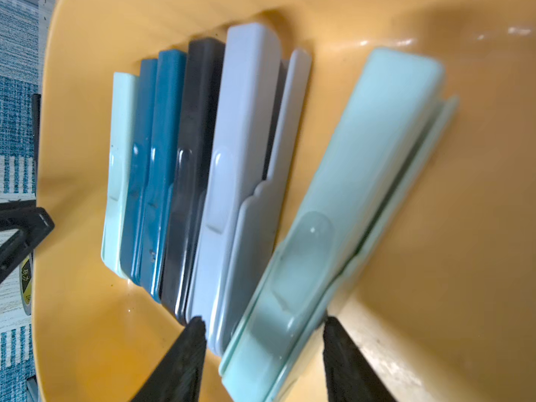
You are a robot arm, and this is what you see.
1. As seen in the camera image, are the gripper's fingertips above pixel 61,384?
Yes.
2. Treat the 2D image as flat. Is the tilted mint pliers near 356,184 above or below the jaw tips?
Above.
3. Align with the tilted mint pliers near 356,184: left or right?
Right.
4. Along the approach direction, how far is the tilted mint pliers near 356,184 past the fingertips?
Approx. 0.3 inches.
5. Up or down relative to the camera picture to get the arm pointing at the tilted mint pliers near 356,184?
Up.
